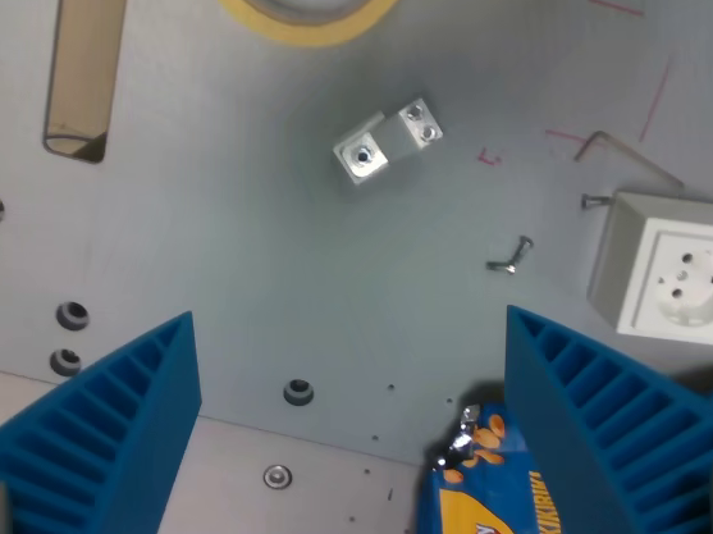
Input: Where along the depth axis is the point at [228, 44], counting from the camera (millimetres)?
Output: 392 millimetres.
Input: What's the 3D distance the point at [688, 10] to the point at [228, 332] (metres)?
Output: 0.297 metres.
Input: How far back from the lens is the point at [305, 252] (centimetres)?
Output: 43.5 centimetres.
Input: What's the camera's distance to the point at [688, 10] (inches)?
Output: 15.3 inches.
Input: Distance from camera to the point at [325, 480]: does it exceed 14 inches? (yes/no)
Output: Yes.
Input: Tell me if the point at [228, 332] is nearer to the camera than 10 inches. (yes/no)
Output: No.
